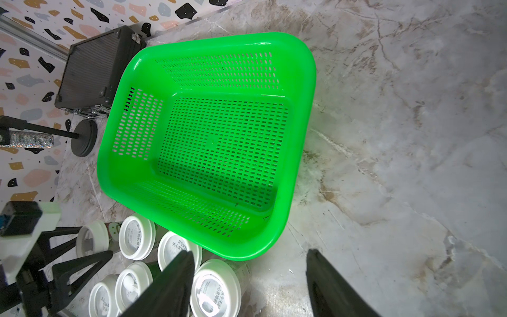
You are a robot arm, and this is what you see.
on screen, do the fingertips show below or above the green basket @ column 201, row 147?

below

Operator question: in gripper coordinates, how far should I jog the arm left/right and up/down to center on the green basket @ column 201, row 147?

4.0 inches left and 2.2 inches down

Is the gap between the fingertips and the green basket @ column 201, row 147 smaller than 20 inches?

yep

